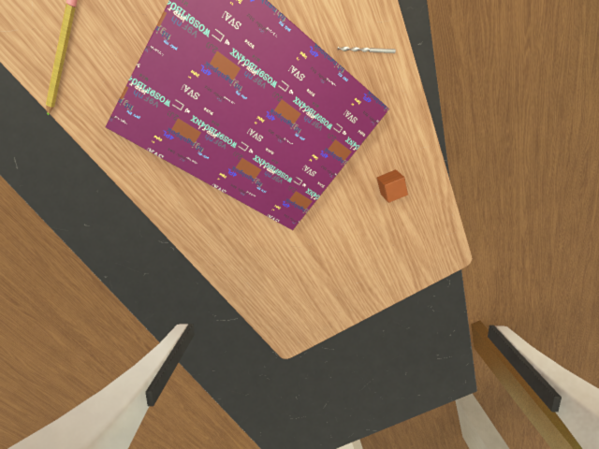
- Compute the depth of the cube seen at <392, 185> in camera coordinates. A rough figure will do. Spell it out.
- forty-five centimetres
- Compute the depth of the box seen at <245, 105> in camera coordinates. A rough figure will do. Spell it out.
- thirty-six centimetres
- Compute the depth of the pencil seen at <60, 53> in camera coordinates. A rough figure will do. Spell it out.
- thirty-three centimetres
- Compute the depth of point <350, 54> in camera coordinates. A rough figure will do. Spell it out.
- thirty-eight centimetres
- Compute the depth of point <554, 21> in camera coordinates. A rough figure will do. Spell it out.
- one hundred sixteen centimetres
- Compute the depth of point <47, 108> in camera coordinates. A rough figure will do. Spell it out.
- thirty-five centimetres
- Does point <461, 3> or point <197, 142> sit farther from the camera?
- point <461, 3>
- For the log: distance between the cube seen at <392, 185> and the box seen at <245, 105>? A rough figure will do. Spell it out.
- twenty-one centimetres
